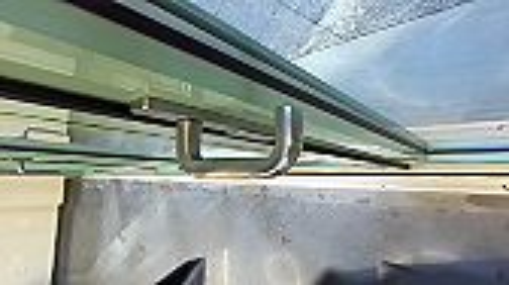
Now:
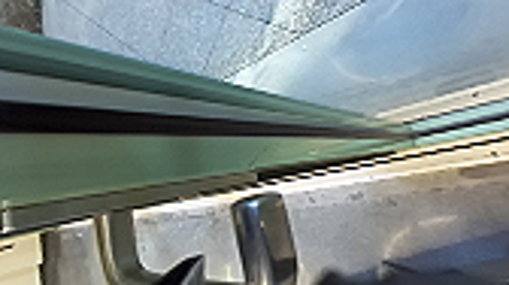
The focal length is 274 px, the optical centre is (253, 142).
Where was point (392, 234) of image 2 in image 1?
[389, 242]
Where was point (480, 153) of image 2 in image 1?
[491, 183]
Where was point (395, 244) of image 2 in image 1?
[390, 251]
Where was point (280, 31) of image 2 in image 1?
[326, 34]
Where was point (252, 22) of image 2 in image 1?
[301, 20]
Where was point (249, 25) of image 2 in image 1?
[297, 23]
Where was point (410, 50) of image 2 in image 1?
[447, 74]
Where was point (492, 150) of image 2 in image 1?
[503, 182]
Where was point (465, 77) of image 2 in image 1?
[494, 110]
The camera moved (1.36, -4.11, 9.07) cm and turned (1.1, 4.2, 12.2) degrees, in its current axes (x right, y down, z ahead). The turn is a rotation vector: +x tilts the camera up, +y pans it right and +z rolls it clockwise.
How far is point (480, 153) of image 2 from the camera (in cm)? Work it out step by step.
Match in image 1: (491, 183)
Lens distortion: small
Without the rotation = (491, 183) rotated by (-1.1, -4.2, -12.2) degrees = (462, 139)
Disparity in x = 462 - 480 = -18 px
Pixels from centre = 462 - 253 = 209 px
Depth = (focal length * move right - pixels from centre * move ahead) / disparity = (274 * 1.36 - 209 * 9.07) / (-18) = (372.64 - 1895.63) / (-18) = -1522.99 / (-18) = 84.6 cm
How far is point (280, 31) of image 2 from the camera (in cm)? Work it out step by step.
Match in image 1: (326, 34)
Lens distortion: small
Without the rotation = (326, 34) rotated by (-1.1, -4.2, -12.2) degrees = (281, 31)
Disparity in x = 281 - 280 = 1 px, too small to triangulate
Depth ~ 136.0 cm
